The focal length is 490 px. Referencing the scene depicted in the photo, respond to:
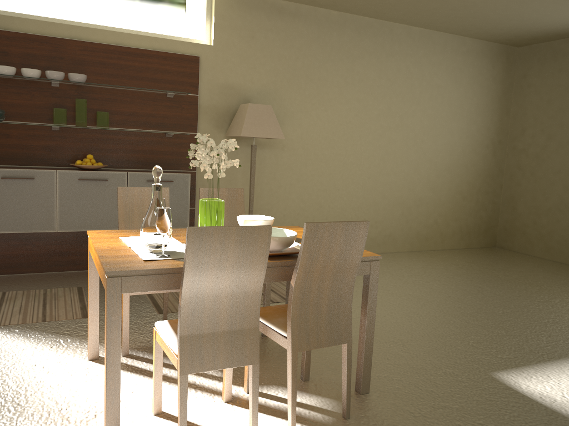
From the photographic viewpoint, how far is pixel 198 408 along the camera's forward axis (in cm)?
251

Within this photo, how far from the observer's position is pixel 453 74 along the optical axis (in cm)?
677

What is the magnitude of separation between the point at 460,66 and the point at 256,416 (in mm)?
6047

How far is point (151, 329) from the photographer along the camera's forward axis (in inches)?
139

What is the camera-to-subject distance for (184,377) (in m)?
2.03

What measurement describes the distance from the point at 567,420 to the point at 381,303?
198 cm

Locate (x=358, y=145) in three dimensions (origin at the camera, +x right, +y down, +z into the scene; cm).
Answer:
(94, -86, 627)

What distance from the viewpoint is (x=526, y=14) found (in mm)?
5602

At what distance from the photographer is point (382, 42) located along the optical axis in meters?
6.20

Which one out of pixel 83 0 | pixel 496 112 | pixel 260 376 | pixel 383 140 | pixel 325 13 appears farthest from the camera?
pixel 496 112

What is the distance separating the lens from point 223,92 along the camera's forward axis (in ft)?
17.7

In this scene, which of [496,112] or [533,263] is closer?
[533,263]

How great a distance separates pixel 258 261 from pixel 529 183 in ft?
20.4

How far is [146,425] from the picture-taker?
2.33m

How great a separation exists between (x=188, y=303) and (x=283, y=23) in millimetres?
4407

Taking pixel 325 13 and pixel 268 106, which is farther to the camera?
pixel 325 13

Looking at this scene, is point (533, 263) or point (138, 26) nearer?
point (138, 26)

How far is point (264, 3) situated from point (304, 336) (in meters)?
4.28

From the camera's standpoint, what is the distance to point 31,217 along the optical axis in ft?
14.5

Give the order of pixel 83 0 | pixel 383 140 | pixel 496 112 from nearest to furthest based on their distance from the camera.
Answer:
1. pixel 83 0
2. pixel 383 140
3. pixel 496 112

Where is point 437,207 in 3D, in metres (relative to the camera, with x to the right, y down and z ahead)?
(2.17, -0.08, 6.99)

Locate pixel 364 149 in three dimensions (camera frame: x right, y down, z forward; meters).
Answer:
(1.02, -0.81, 6.31)

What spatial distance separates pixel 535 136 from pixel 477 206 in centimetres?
125
